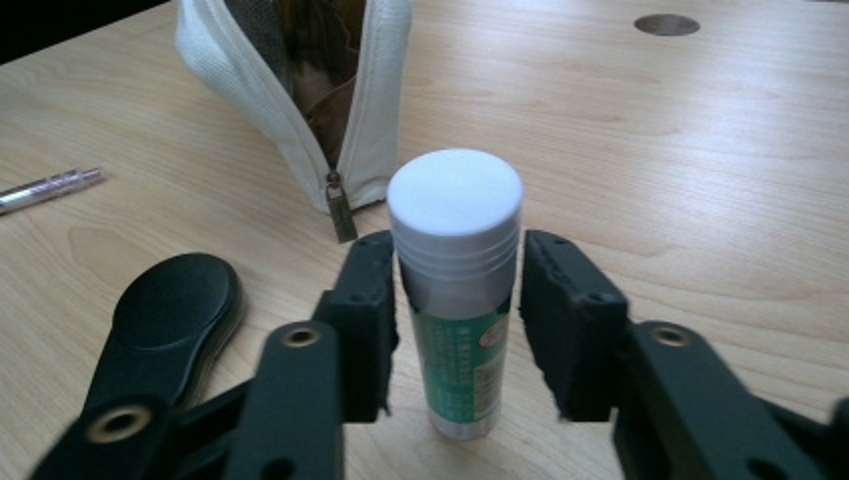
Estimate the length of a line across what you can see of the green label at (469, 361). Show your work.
Real span: about 1.7 cm
Endpoints: (424, 367), (503, 358)
Span in pixels = sqrt((503 - 424)^2 + (367 - 358)^2) = 80 px
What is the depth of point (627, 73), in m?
0.31
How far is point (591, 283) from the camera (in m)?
0.07
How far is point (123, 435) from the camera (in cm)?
5.3
